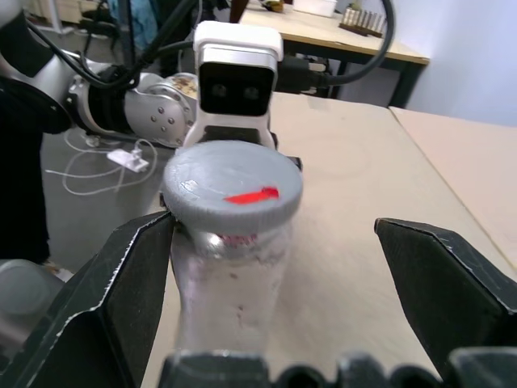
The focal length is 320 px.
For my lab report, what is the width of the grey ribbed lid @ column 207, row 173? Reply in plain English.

I'd put it at 4.3 cm.

